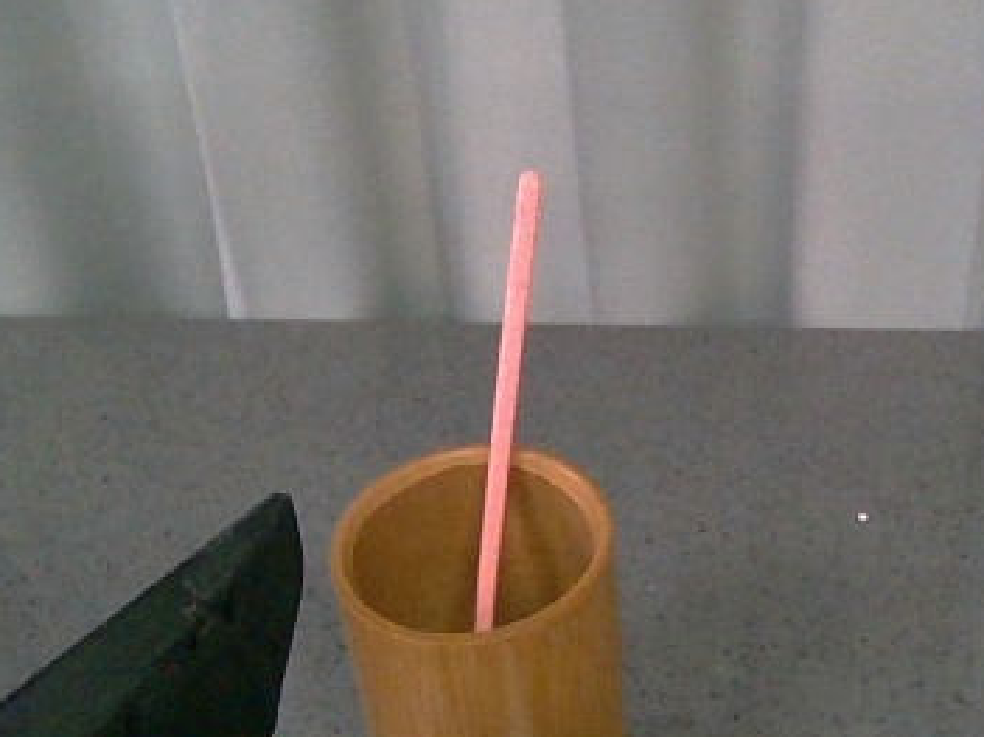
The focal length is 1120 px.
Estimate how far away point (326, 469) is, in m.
0.548
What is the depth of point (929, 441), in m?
0.564
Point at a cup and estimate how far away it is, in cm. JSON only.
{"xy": [497, 727], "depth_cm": 29.9}
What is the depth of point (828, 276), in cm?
65.0
